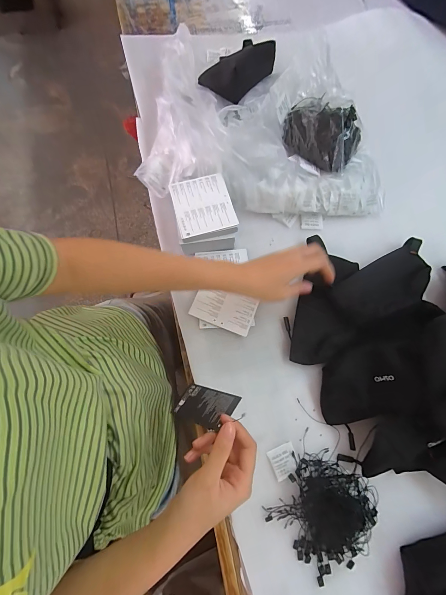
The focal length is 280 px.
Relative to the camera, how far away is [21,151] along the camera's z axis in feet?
4.646

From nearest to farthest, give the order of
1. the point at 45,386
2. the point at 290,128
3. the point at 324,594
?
the point at 45,386
the point at 324,594
the point at 290,128

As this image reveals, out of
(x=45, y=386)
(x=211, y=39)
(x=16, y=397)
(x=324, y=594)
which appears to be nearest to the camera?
(x=16, y=397)

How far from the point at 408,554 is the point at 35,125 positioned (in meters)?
2.121

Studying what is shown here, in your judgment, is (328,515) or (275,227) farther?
(275,227)

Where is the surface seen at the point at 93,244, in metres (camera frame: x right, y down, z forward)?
(-0.158, -0.064, 0.336)

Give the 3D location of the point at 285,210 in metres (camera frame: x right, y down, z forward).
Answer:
(0.111, -0.156, 0.502)

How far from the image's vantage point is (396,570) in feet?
1.198

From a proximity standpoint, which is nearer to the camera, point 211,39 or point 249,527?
point 249,527

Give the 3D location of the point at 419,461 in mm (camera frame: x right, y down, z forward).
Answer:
(271, 228, 388)

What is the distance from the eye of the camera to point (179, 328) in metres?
0.447

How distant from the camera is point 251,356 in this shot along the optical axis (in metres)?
0.441

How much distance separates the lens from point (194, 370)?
436 mm

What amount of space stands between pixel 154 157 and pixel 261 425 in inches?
18.63

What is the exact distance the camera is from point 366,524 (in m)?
0.379

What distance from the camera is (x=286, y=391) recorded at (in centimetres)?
42.8

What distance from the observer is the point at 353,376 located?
416 millimetres

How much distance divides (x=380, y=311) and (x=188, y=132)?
0.415m

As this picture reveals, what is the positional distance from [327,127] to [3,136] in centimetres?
183.2

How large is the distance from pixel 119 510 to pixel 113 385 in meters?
0.159

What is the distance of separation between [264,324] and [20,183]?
160.9cm

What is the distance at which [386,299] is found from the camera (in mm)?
429

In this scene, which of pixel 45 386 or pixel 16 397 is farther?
pixel 45 386
